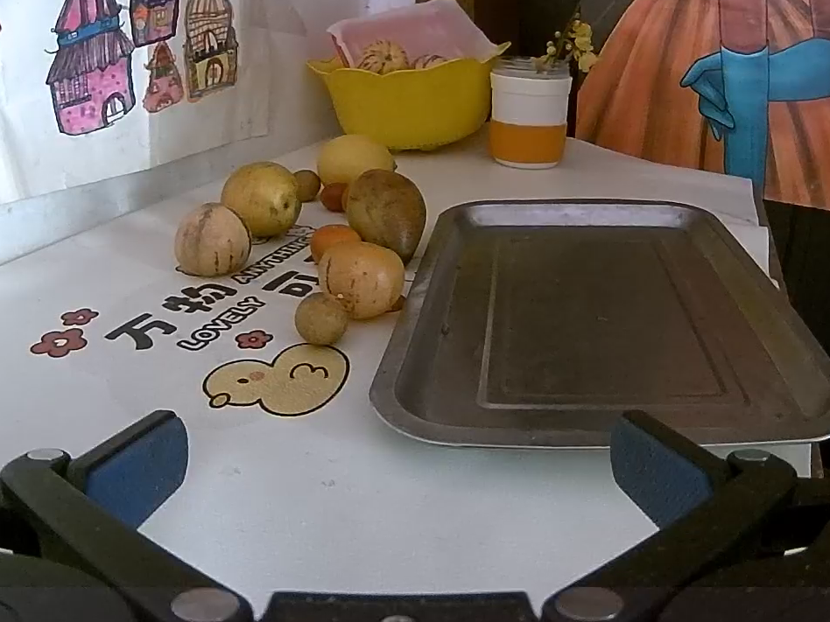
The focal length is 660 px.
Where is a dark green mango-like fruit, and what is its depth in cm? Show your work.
Location: (388, 213)
Edges: (346, 188), (424, 229)
Apparent size = √((424 - 346)² + (229 - 188)²) = 88 px
Physical size ≈ 5.6 cm
Depth = focal length · physical size / apparent size = 660 · 5.6 / 88 = 42.0 cm
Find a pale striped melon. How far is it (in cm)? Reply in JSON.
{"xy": [213, 239], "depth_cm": 37.6}
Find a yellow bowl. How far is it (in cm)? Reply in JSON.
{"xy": [410, 108], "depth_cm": 63.1}
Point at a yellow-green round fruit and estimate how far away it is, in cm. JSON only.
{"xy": [263, 199], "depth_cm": 42.5}
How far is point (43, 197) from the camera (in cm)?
42.5
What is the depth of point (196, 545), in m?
0.191
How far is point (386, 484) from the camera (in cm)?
22.3
